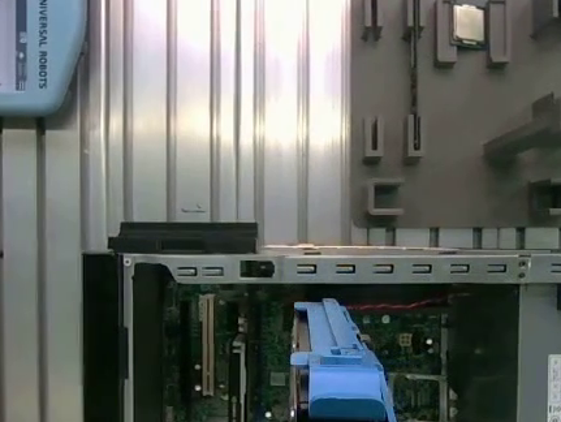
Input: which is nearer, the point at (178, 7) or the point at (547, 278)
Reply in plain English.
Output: Between the point at (178, 7) and the point at (547, 278), the one more in the foreground is the point at (547, 278).
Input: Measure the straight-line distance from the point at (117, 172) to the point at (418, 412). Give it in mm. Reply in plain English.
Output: Straight-line distance, the point at (117, 172) to the point at (418, 412): 346 mm.
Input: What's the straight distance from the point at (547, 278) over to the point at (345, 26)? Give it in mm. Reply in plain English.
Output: The point at (547, 278) and the point at (345, 26) sit about 293 mm from each other.
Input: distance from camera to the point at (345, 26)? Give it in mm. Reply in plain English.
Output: In this image, the depth of the point at (345, 26) is roughly 477 mm.
